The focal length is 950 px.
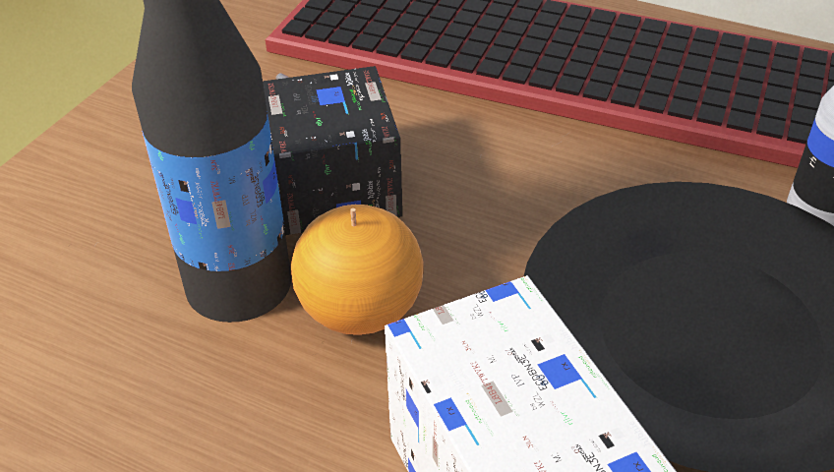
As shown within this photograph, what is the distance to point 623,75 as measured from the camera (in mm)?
654

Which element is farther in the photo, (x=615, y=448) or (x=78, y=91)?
(x=78, y=91)

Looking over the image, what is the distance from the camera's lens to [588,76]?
0.66 m

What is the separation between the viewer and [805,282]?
0.52 meters

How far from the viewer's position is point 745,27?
72.9cm

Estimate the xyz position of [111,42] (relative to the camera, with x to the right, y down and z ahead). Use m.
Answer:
(-0.682, -0.432, 2.121)

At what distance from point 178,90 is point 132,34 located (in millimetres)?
1851

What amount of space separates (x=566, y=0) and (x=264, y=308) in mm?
391

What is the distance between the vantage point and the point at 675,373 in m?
0.48

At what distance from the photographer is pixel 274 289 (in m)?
0.52

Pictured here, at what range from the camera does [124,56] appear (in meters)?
2.08

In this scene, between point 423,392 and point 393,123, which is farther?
point 393,123

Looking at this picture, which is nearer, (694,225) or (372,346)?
(372,346)

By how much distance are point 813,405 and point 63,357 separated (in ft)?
1.26

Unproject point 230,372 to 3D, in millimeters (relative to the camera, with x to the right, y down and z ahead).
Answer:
(-97, 71, 492)

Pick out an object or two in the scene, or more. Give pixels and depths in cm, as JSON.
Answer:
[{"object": "plate", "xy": [704, 319], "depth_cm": 51.0}]

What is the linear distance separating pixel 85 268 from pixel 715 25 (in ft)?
1.62

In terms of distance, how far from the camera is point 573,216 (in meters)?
0.55
